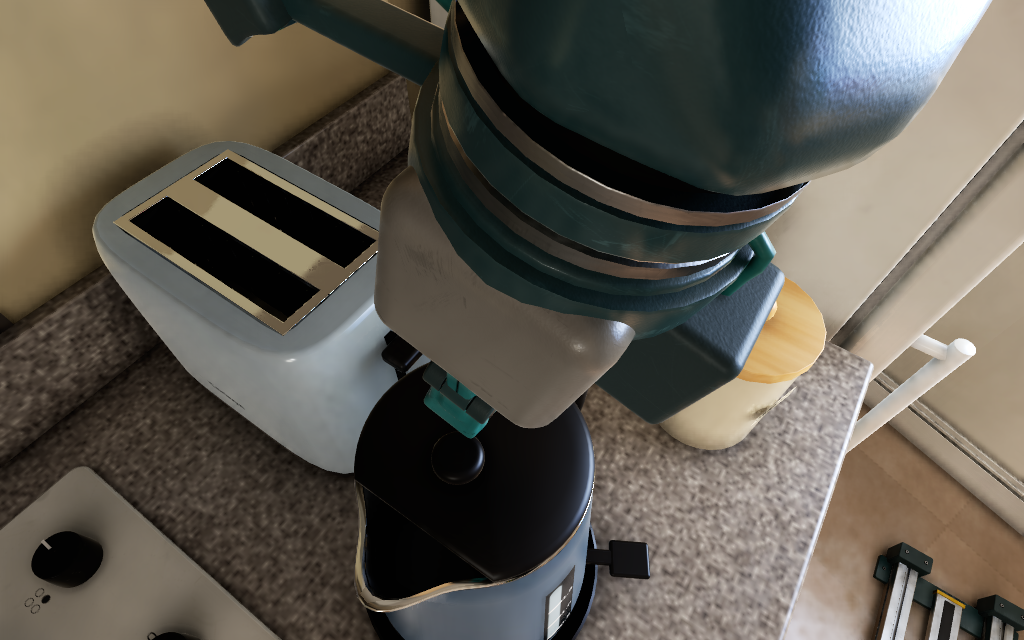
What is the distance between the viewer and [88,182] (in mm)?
451

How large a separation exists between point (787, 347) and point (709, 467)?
0.144m

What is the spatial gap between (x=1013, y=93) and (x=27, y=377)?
0.784 meters

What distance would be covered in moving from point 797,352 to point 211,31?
0.538m

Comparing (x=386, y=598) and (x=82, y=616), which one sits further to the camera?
(x=82, y=616)

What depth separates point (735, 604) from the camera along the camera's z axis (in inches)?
17.36

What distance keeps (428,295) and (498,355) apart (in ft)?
0.058

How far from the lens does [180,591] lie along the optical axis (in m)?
0.428

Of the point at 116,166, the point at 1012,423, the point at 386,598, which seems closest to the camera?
the point at 386,598

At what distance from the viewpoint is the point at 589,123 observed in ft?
0.206

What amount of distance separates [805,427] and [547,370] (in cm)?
51.6

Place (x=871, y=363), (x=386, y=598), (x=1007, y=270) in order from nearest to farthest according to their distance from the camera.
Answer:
(x=386, y=598) → (x=871, y=363) → (x=1007, y=270)

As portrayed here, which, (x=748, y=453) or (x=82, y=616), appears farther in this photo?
(x=748, y=453)

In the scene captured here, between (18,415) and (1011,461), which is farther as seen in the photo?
(1011,461)

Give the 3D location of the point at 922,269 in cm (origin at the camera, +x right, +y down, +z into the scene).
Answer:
(38.1, -4.7, 52.5)

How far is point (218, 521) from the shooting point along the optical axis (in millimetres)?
465

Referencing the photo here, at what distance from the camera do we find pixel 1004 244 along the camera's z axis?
470 millimetres

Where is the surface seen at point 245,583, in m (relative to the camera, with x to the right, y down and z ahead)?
(-0.206, 0.204, 0.438)

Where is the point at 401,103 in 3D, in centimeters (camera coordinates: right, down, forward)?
(-13.7, -26.8, 70.1)

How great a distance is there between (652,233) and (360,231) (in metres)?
0.363

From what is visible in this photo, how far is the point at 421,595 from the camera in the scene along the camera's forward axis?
0.802 feet

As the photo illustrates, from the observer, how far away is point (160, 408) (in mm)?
522

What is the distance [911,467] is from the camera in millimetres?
1492
